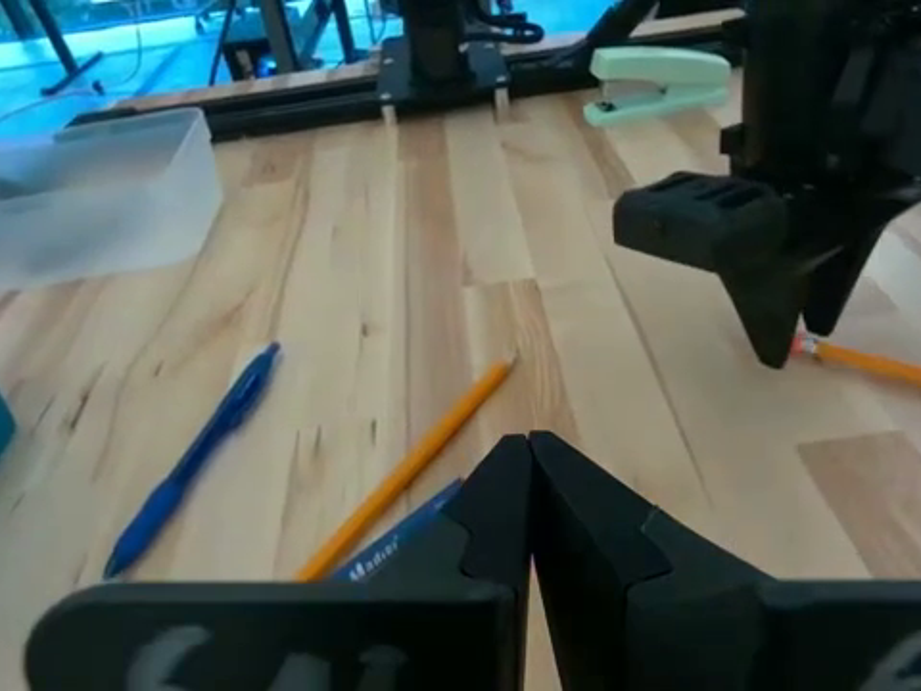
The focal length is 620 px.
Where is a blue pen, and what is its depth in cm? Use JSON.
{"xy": [139, 536], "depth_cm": 25.5}
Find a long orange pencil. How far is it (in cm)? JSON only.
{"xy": [425, 452], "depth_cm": 27.4}
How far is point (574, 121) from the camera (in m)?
0.538
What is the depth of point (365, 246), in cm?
41.9
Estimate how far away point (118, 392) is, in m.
0.335
